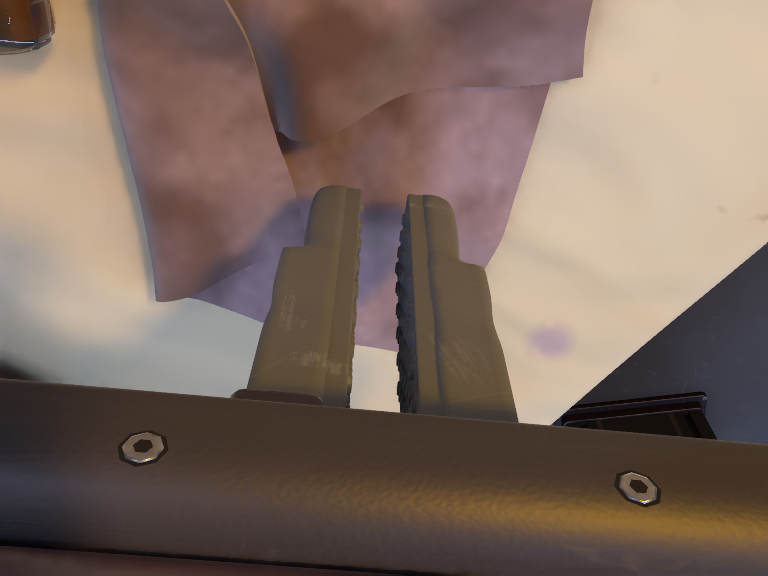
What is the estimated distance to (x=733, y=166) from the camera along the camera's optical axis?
0.175m

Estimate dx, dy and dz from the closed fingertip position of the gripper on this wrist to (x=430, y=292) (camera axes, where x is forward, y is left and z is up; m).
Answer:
(-0.039, -0.009, -0.014)

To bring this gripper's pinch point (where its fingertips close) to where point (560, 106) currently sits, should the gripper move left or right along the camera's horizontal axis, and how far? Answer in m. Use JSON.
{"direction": "right", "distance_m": 0.043}

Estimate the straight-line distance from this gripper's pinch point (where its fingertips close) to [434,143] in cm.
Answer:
2.6

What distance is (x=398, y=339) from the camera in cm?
13.6

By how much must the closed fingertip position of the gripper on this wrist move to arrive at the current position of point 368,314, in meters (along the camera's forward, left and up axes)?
(0.034, 0.003, -0.021)

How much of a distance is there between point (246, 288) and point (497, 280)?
69mm

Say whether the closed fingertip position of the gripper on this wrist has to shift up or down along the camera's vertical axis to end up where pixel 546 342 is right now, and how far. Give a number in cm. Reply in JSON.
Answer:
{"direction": "down", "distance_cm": 3.0}

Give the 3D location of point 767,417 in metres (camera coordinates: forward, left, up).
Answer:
(0.868, -0.472, -0.159)

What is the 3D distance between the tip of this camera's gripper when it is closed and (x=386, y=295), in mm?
35

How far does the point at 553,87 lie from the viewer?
0.164 m

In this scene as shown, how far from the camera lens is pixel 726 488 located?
2.92 inches

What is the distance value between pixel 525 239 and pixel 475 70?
1.92 inches

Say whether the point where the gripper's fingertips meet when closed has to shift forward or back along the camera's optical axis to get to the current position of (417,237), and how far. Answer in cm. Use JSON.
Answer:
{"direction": "back", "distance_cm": 2.3}

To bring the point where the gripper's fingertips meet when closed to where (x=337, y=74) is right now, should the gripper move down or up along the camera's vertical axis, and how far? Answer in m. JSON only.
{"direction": "up", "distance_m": 0.030}

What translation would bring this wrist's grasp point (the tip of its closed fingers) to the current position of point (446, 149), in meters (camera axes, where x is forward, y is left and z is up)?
(0.007, -0.016, 0.020)

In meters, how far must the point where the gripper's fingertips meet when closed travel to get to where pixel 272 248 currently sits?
0.034

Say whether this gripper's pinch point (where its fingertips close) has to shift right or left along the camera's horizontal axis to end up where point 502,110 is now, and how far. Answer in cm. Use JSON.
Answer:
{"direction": "right", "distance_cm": 2.9}

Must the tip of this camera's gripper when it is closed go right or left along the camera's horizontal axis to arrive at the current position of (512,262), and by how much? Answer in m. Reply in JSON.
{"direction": "right", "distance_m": 0.036}

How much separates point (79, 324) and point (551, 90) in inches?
5.65
